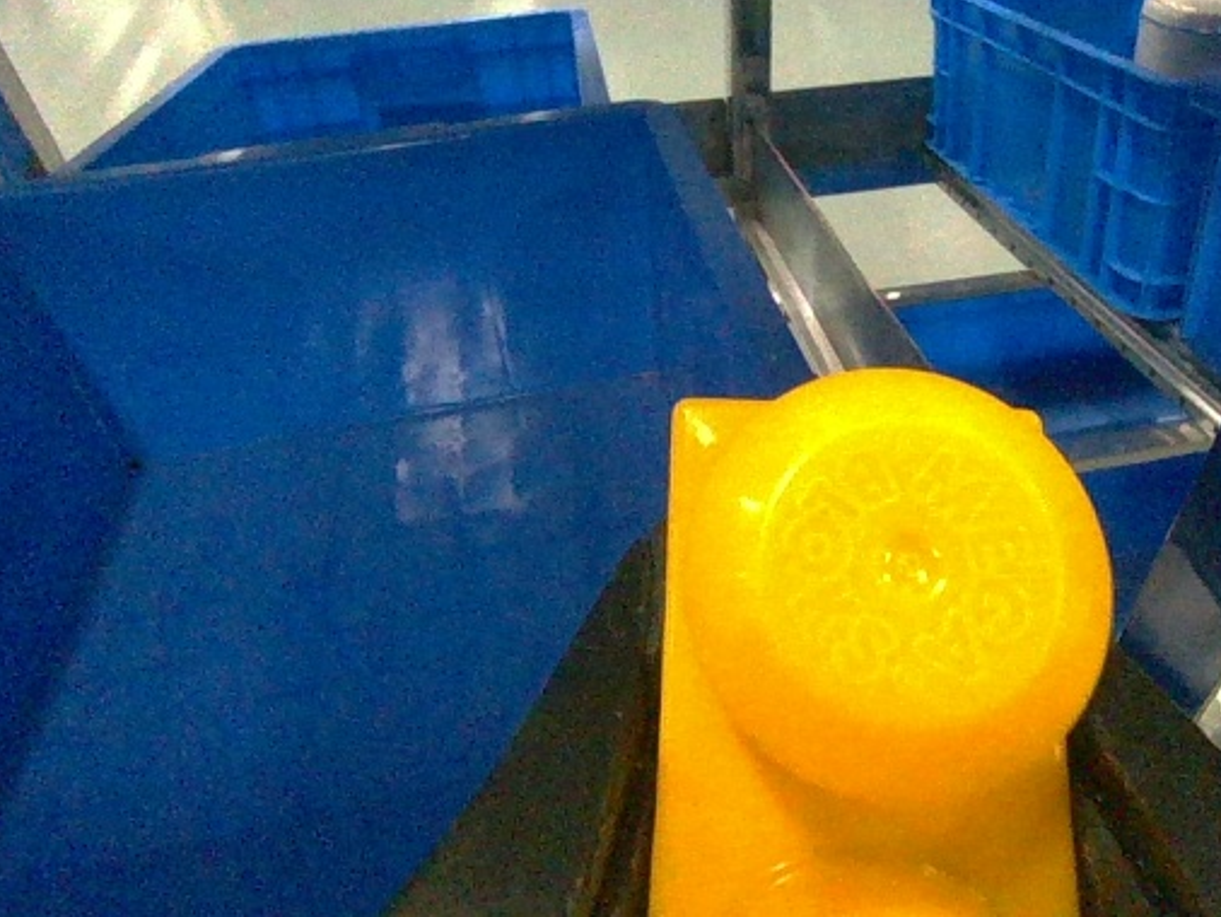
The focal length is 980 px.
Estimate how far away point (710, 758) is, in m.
0.073
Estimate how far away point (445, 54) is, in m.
0.889
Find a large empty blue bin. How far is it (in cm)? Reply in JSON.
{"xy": [298, 486], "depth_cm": 52.7}
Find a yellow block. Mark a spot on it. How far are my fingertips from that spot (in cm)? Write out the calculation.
Where the fingertips would meet: pixel (811, 581), depth ≈ 10.0 cm
Yellow block: pixel (889, 628), depth ≈ 6.4 cm
Ahead = object depth − fingertip depth = 6.4 − 10.0 = -3.6 cm
Right of the fingertips ≈ 0.2 cm
Down from the fingertips ≈ -0.5 cm
Straight-line distance = √(ahead² + right² + down²) = √((-3.6)² + 0.2² + (-0.5)²) = 3.6 cm
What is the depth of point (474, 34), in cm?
88.7
